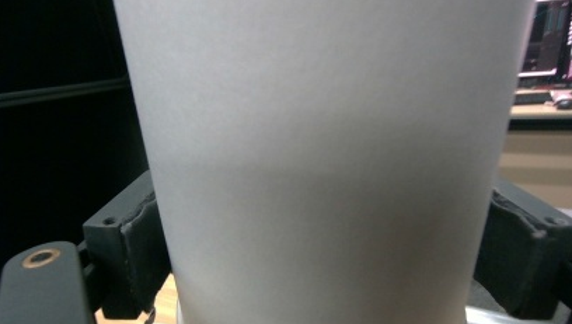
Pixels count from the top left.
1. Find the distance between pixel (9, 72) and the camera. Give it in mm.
897 mm.
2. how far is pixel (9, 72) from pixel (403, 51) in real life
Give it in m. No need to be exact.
1.22 m.
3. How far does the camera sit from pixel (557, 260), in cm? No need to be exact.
6 cm.
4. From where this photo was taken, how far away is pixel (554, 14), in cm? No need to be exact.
136 cm.
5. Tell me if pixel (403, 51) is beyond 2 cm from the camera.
Yes.
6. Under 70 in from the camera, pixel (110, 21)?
Yes.
